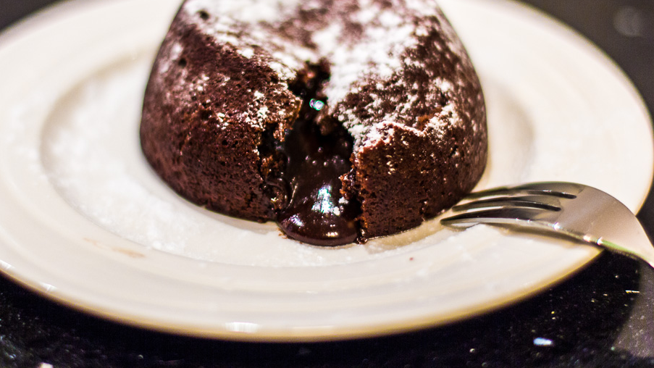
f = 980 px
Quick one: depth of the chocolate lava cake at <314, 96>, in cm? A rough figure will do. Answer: 23 cm
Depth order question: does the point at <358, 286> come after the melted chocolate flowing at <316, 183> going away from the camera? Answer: no
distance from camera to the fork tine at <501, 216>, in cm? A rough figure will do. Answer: 21 cm
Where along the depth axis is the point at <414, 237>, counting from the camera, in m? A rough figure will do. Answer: 0.22 m
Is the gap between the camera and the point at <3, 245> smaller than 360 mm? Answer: yes
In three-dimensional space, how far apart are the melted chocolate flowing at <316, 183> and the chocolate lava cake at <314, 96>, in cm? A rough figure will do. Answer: 2 cm
